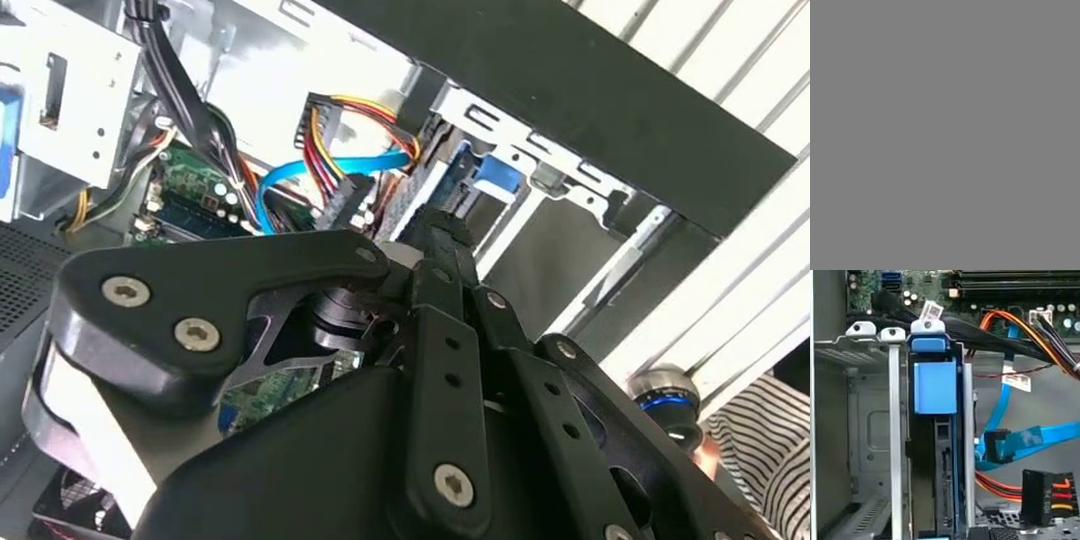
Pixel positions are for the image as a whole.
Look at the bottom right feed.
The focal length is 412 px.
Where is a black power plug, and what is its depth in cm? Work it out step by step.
Position in the image: (1047, 498)
Endpoints: (1049, 472), (1049, 525)
Span in the image = 525 − 472 = 53 px
True span ≈ 2.4 cm
Depth = focal length × true span ÷ span in the image = 412 × 2.4 ÷ 53 = 18.7 cm
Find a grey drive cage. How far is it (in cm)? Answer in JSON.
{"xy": [869, 446], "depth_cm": 36.1}
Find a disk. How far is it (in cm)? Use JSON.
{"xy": [934, 456], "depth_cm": 21.3}
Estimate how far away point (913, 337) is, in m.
0.211
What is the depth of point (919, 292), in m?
0.351
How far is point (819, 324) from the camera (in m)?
0.276
